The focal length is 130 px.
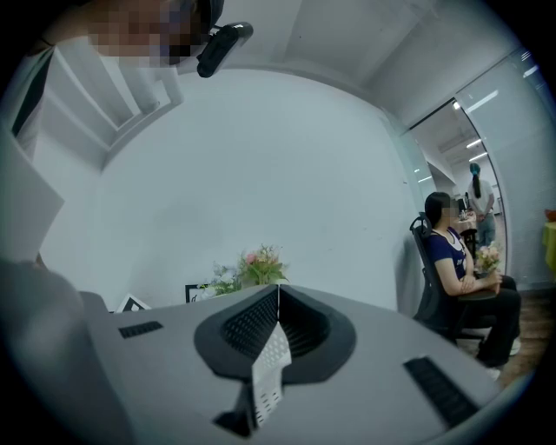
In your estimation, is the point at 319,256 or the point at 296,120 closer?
the point at 319,256

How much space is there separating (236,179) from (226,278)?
37.7cm

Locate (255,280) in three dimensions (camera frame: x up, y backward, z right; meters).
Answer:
(-0.193, -0.402, -0.075)

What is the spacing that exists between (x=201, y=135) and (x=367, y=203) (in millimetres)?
953

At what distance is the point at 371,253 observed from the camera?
63.7 centimetres

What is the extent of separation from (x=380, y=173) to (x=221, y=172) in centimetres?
100.7

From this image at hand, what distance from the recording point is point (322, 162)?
0.63m

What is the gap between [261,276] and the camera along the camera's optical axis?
0.40 m

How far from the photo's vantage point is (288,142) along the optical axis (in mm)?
602

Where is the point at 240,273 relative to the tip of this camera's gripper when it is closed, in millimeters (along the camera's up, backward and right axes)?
(-124, -310, -124)

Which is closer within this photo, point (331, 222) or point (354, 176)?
point (331, 222)

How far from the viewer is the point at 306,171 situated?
600 mm

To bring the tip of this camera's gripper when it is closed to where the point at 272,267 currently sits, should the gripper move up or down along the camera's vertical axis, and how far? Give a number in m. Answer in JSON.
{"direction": "down", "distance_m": 0.092}

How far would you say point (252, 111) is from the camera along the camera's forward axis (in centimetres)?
58.2

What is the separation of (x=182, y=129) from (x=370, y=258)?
46.80 inches

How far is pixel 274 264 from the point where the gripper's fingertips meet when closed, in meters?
0.31

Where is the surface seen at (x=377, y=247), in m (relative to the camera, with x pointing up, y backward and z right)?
(-0.153, -0.655, 0.578)

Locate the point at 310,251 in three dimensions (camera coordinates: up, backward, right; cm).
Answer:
(-13.2, -54.8, 13.7)

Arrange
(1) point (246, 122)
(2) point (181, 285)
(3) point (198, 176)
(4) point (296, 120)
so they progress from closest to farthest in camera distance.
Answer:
(2) point (181, 285) → (3) point (198, 176) → (1) point (246, 122) → (4) point (296, 120)

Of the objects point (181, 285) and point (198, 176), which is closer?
point (181, 285)

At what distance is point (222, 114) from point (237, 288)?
795mm

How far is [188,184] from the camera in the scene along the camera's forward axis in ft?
1.51

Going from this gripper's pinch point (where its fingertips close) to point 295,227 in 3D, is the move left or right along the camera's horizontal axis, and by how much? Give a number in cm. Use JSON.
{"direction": "right", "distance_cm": 7.8}

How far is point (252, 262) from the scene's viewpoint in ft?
1.32

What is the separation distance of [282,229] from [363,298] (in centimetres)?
60.0

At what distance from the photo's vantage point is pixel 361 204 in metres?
0.66

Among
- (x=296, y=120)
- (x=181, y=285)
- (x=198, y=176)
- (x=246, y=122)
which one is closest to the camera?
(x=181, y=285)
